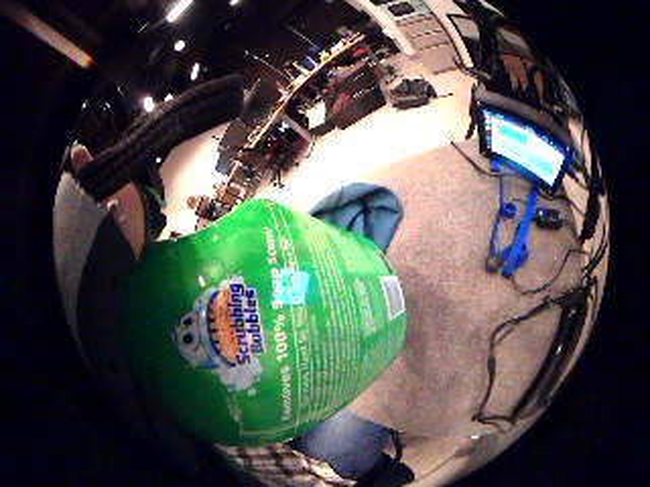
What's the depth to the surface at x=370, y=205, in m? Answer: roughly 0.234 m
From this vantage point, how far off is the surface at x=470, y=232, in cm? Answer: roughly 14.8 cm
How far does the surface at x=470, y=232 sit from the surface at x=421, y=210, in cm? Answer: roughly 7.6 cm
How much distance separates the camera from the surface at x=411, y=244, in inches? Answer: roughly 7.9 in
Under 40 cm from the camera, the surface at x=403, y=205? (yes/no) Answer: yes
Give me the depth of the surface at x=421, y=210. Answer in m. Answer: roughly 0.203 m
